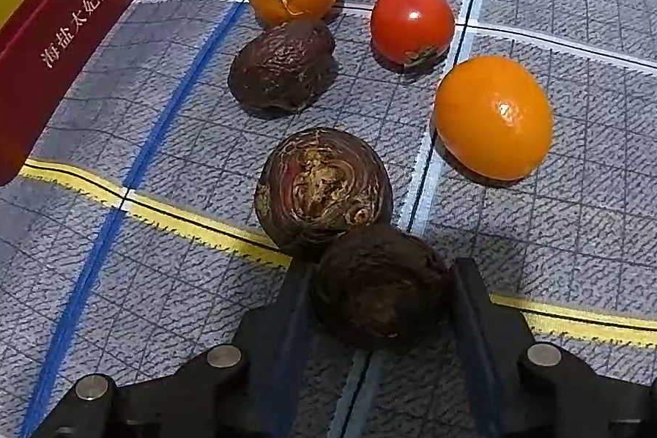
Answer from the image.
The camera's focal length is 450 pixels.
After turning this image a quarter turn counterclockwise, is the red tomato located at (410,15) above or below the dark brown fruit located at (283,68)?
above
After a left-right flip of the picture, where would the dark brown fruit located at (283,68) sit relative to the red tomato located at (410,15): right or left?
right
